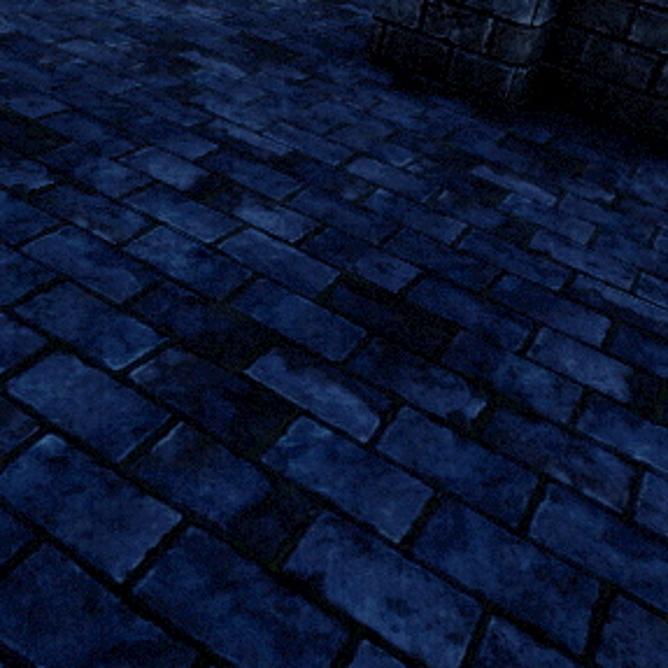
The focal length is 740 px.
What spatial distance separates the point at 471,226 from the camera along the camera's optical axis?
8.42 ft

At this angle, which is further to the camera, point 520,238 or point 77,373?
point 520,238

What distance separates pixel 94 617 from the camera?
1.34m

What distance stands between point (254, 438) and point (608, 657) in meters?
0.81

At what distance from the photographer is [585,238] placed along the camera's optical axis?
2.64 meters

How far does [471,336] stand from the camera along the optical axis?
2094 millimetres

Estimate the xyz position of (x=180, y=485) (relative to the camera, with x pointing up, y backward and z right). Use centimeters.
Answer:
(-29, -157, -31)

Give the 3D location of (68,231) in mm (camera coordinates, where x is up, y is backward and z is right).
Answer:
(308, -2162, -765)

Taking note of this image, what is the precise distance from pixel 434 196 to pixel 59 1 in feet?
7.65

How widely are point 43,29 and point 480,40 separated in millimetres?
2032

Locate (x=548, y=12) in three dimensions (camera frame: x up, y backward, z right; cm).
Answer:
(149, -325, 99)

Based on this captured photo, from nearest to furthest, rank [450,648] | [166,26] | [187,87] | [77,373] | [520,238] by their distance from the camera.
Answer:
1. [450,648]
2. [77,373]
3. [520,238]
4. [187,87]
5. [166,26]

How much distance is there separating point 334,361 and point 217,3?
296cm

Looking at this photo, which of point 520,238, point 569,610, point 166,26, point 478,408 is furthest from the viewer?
point 166,26

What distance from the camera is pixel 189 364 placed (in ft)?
6.01

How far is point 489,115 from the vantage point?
3.42 m

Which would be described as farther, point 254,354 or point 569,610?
point 254,354

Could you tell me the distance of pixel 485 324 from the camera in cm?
215

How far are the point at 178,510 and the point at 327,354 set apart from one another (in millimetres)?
585

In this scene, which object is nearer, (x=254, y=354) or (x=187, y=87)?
(x=254, y=354)

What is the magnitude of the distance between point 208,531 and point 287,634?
25 cm

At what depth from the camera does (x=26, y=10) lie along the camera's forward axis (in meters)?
3.47

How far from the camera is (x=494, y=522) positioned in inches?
63.8
